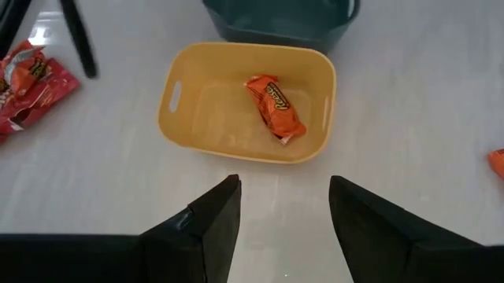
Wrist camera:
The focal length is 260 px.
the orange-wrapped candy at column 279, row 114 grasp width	3cm
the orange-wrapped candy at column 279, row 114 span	7cm
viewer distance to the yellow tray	28cm
